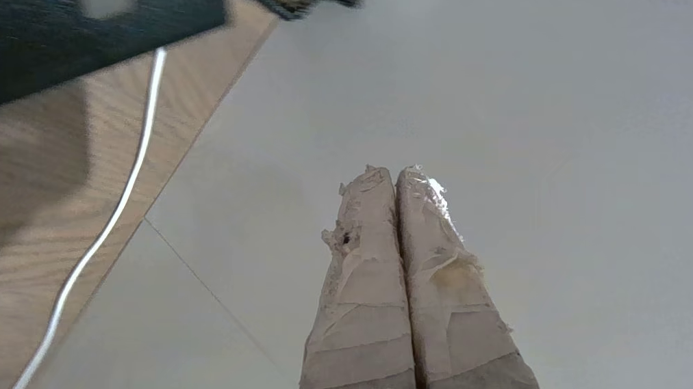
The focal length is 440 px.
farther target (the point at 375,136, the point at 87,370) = The point at 87,370.
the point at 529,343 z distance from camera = 397 mm.
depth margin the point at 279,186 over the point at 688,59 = 147 mm.
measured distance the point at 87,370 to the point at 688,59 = 772 mm.
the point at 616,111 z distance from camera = 388 mm.
